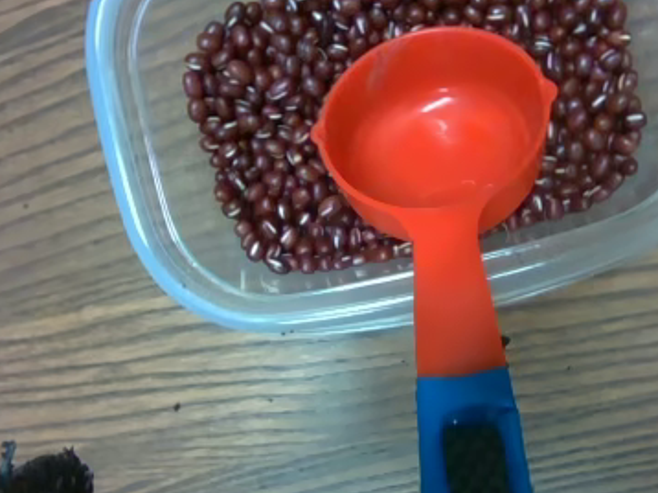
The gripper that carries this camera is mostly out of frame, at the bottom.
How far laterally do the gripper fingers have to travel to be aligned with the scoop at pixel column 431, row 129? Around 14 mm right.
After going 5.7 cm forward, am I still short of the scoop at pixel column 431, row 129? yes
